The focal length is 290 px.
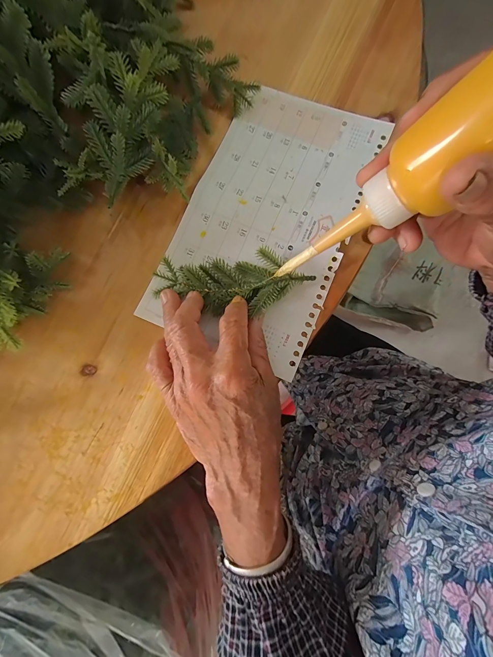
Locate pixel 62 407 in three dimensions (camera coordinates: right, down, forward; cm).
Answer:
(-14.7, 6.3, 23.4)

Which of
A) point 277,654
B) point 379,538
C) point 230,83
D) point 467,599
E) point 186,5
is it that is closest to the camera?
point 467,599

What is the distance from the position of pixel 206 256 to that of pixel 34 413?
18.8 cm

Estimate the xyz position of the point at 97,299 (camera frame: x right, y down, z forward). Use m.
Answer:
(-0.126, -0.025, 0.249)

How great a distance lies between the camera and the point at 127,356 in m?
0.24

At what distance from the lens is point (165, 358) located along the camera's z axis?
0.705 ft

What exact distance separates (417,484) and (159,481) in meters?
0.20

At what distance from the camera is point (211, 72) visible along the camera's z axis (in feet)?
0.88

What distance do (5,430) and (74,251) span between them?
0.16 meters

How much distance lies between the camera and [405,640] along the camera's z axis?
7.14 inches

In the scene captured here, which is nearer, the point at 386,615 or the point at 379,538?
the point at 386,615

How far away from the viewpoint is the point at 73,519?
21.9 centimetres

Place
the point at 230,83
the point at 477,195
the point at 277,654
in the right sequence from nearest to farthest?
the point at 477,195 < the point at 277,654 < the point at 230,83

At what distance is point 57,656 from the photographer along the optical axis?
228 mm

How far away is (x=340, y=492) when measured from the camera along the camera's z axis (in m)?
0.32

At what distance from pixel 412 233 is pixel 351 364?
260 millimetres

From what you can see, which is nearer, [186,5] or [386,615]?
[386,615]

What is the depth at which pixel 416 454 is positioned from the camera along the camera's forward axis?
253 mm

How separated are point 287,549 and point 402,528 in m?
0.09

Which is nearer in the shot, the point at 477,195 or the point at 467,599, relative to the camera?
the point at 477,195

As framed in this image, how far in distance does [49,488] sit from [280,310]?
0.23m

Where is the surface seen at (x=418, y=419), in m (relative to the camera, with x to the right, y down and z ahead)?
(0.179, 0.094, 0.306)

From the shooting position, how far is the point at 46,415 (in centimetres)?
23.4
